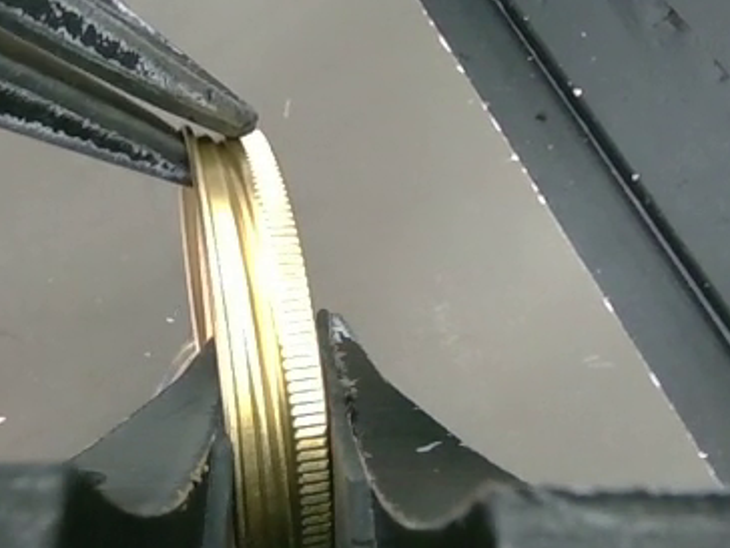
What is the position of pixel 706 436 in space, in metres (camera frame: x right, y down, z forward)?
(0.139, 0.066, 0.340)

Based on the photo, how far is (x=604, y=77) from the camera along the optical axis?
39.4 centimetres

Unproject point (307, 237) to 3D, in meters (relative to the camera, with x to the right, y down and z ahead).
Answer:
(-0.030, -0.019, 0.401)

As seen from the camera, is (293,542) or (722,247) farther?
(722,247)

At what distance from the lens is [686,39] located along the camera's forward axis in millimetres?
391

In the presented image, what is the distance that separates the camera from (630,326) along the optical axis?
1.184ft

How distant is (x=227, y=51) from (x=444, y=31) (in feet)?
0.411

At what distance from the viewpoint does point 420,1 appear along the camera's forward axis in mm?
442

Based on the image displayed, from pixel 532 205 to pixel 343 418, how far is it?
303mm

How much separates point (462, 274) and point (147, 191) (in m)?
0.180

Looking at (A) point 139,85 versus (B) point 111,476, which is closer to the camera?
(B) point 111,476

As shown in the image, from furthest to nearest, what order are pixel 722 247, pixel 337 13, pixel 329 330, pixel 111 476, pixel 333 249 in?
pixel 337 13
pixel 333 249
pixel 722 247
pixel 329 330
pixel 111 476

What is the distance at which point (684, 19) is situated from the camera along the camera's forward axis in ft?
1.293

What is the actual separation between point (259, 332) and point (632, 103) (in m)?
0.336

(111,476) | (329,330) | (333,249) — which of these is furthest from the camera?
(333,249)

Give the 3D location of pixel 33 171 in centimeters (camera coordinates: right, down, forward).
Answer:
(-19.9, -6.1, 44.9)

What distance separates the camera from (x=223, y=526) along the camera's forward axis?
8.2 centimetres

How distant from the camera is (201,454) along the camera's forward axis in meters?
0.083

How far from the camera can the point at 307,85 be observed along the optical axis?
16.97 inches

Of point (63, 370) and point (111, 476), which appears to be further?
point (63, 370)

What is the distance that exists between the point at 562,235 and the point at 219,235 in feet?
0.981

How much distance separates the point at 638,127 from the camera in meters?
0.382

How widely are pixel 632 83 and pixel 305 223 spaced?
6.84 inches
